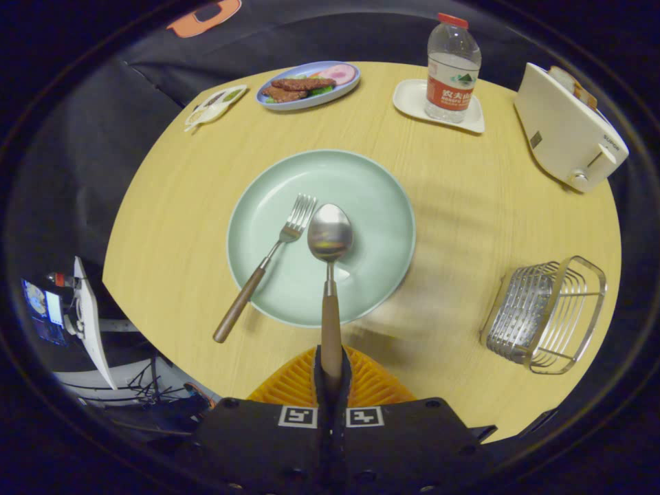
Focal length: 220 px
Operator: How far off is the fork seen at (290, 231) from the plate seen at (370, 199)?
1: 3.8 inches 2: 1.9 inches
Robot: 1
Operator: What is the range offset of point (301, 127) behind the plate seen at (370, 199)?
1: 2.7 inches 2: 1.6 inches
Robot: 1
Operator: How much distance separates the camera from point (409, 232)?
1: 2.2 inches 2: 4.1 inches 3: 7.7 inches
Robot: 3
Operator: In this image, is the fork seen at (290, 231) over 6 inches away from the camera?
1: No 2: Yes
Robot: 2
Operator: Calculate the distance from point (248, 127) to point (367, 112).
1: 53.5 inches 2: 29.0 inches 3: 15.7 inches 4: 8.5 inches
Robot: 4
Operator: Please determine how far apart point (478, 361) and point (301, 127) are.
1: 8.7 inches 2: 17.0 inches 3: 33.2 inches 4: 4.4 inches
Robot: 2
Operator: Determine the additional camera distance of point (248, 127) over point (478, 361).
1: 1.5 inches 2: 3.2 inches 3: 6.7 inches
Robot: 3
